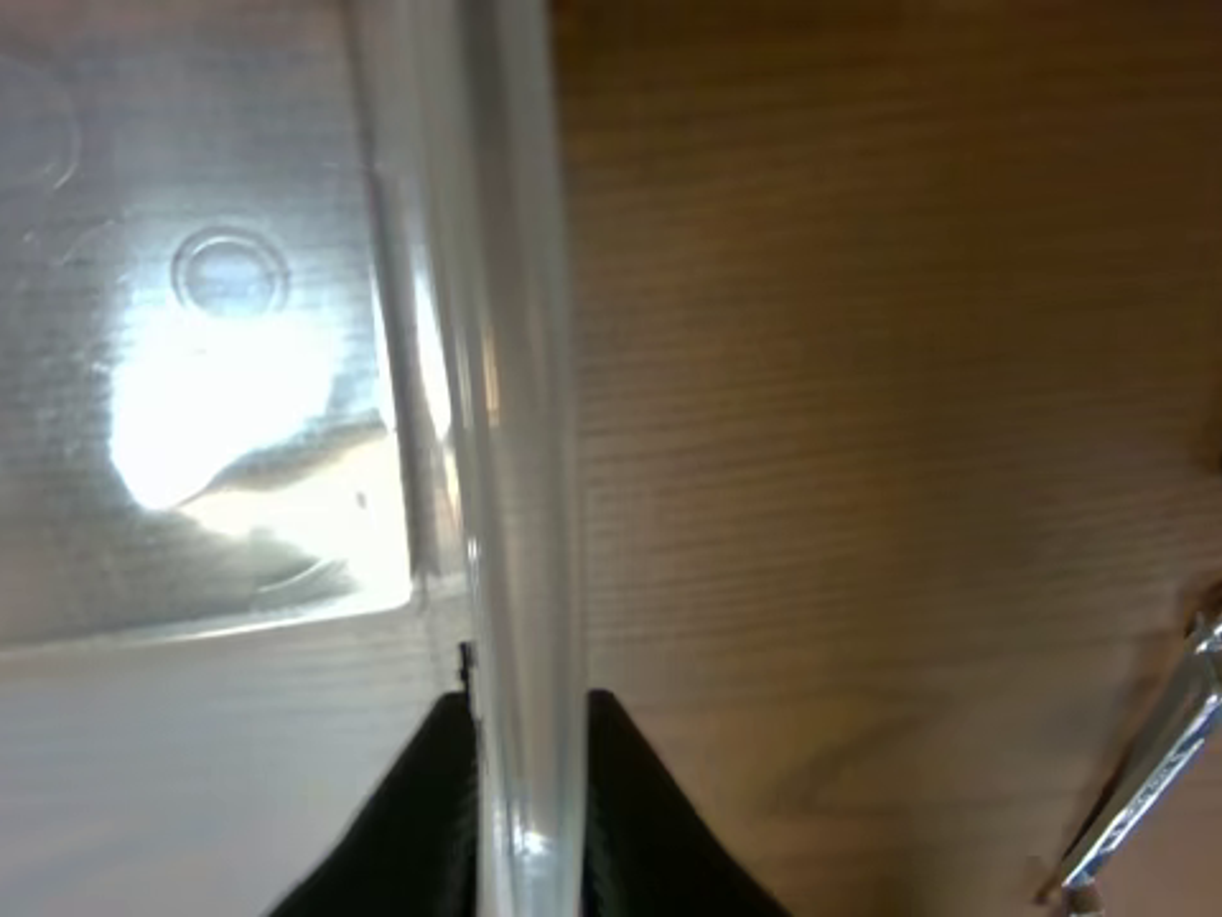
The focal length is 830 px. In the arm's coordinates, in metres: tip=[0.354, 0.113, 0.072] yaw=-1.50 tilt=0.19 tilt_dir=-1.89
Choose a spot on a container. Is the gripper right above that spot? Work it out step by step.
Container: at (143, 357)
Going straight down, the gripper lands at: (453, 429)
Error right in the image ≈ -0.056 m
Error up in the image ≈ 0.019 m
Image right, in the arm's axes = (cos(yaw), sin(yaw)) = (cos(-1.50), sin(-1.50)) = (0.071, -0.997)
Image up, in the arm's axes = (-sin(yaw), cos(yaw)) = (0.997, 0.071)
Move = error right × image right + error up × image up = -0.056 × (0.071, -0.997) + 0.019 × (0.997, 0.071) = (0.015, 0.057) m
Goal = tip + move = (0.354, 0.113) + (0.015, 0.057) = (0.369, 0.170) m
Distance to move = √(0.015² + 0.057²) = 0.059 m
Lined up (within 0.02 m)? 0.059 ≥ 0.02, so no
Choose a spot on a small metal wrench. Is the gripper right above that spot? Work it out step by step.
Small metal wrench: at (1202, 691)
Going straight down, the gripper lands at: (453, 429)
Error right in the image ≈ 0.214 m
Error up in the image ≈ -0.099 m
Image right, in the arm's axes = (cos(yaw), sin(yaw)) = (cos(-1.50), sin(-1.50)) = (0.071, -0.997)
Image up, in the arm's axes = (-sin(yaw), cos(yaw)) = (0.997, 0.071)
Move = error right × image right + error up × image up = 0.214 × (0.071, -0.997) + (-0.099) × (0.997, 0.071) = (-0.084, -0.220) m
Goal = tip + move = (0.354, 0.113) + (-0.084, -0.220) = (0.270, -0.107) m
Distance to move = √((-0.084)² + (-0.220)²) = 0.235 m
Lined up (within 0.02 m)? 0.235 ≥ 0.02, so no
